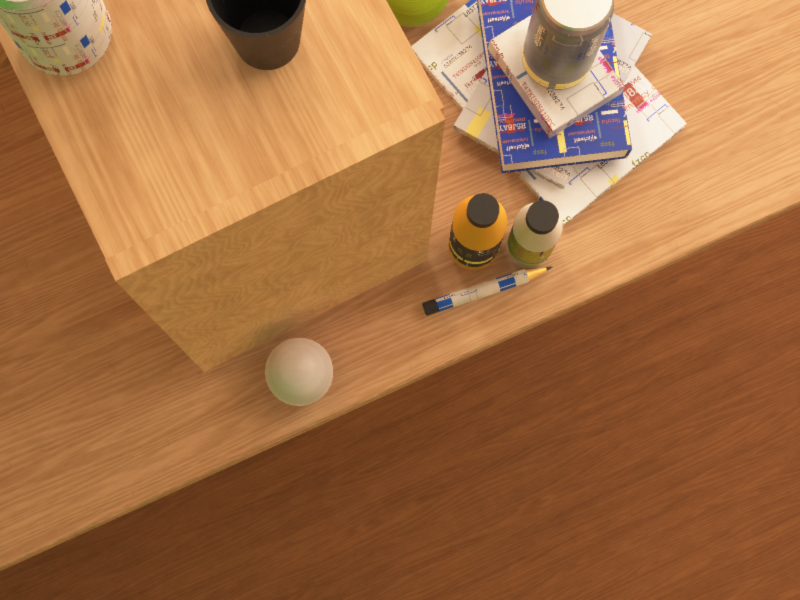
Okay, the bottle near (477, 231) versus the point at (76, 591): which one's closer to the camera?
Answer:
bottle near (477, 231)
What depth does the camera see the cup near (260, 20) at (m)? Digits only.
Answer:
0.95
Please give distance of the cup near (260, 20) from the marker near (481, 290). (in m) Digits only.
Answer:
0.49
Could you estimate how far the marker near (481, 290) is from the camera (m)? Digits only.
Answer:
1.36
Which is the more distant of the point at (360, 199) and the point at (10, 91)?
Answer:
point at (10, 91)
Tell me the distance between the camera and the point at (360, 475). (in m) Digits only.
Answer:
2.08
